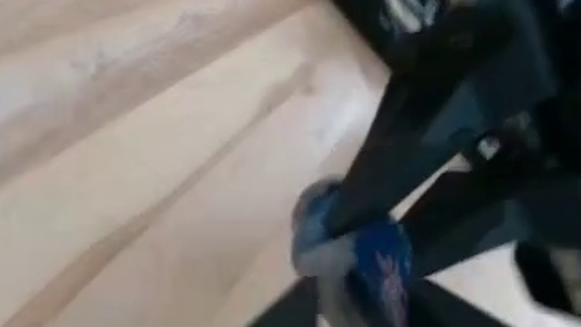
The estimated depth of the spot at pixel 247,217 from the camera is 10.6 in.
The depth of the spot at pixel 101,170 is 8.9 in.
The depth of the spot at pixel 287,276 is 10.4 in.
The image puts the spot at pixel 551,4 at a depth of 5.9 in.
